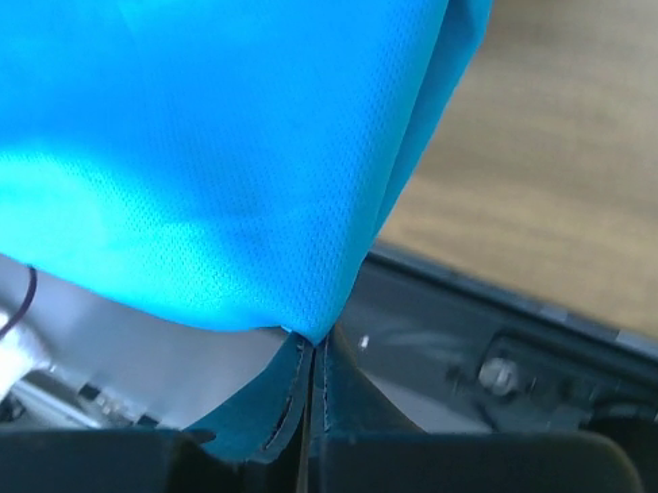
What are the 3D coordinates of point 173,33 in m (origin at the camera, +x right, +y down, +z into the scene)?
(-0.048, -0.066, 0.167)

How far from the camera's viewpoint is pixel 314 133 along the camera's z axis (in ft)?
0.46

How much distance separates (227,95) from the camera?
0.507 ft

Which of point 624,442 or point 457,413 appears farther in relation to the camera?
point 457,413

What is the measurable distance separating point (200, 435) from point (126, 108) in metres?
0.12

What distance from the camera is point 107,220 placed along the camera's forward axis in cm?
16.0

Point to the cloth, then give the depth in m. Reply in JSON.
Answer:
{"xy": [200, 124], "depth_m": 0.155}

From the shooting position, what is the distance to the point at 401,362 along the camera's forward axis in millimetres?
390

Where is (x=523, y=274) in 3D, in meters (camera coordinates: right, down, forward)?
(0.104, 0.015, 0.284)

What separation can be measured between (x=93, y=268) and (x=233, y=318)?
0.186 ft

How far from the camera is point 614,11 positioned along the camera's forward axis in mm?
184

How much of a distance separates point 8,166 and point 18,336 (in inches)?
26.35

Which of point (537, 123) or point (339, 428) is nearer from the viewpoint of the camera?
point (339, 428)

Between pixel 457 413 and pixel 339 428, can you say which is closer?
pixel 339 428

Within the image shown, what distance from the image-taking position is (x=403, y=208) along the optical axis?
0.29m

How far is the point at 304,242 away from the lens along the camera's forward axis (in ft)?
0.44

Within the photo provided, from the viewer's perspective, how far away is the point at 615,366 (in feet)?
0.99

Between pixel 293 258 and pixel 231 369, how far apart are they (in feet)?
1.43
